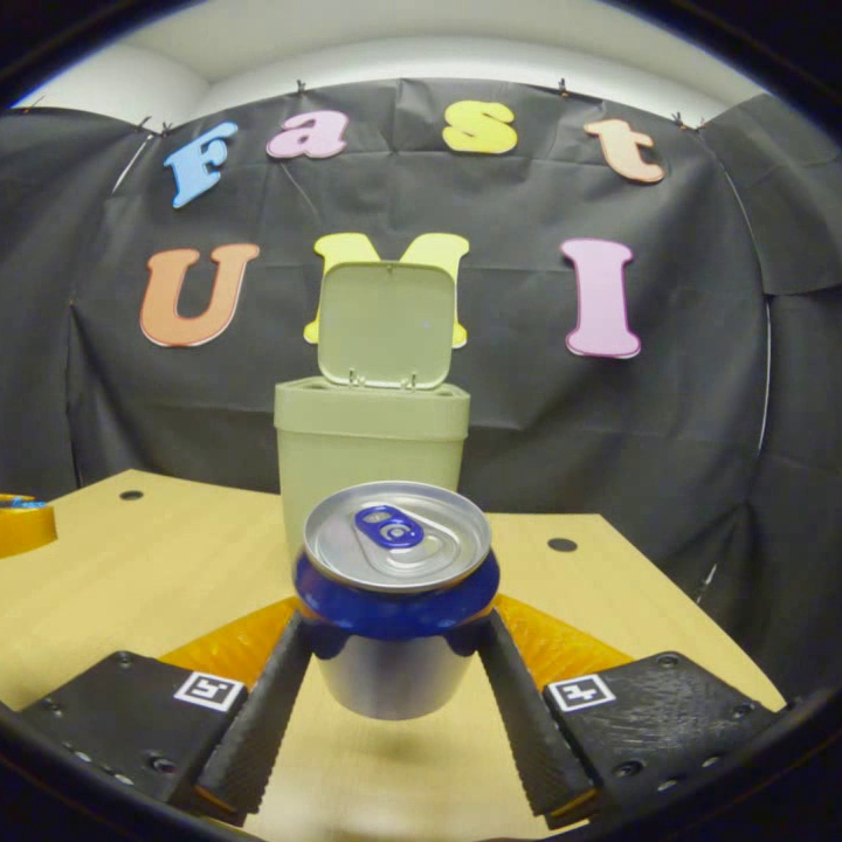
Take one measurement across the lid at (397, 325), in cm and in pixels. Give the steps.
Physical span ≈ 18.8 cm
Edge pixels: (320, 321), (453, 328)
Apparent span = sqrt((453 - 320)^2 + (328 - 321)^2) = 133 px
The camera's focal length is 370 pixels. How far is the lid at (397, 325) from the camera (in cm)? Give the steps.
Distance from the camera = focal length * physical span / apparent span = 370 * 18.8 / 133 = 52.3 cm
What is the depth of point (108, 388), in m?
0.740
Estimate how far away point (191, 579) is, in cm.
41.1
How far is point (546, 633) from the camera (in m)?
0.097
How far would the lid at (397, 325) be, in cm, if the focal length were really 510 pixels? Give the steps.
Distance from the camera = focal length * physical span / apparent span = 510 * 18.8 / 133 = 72.1 cm
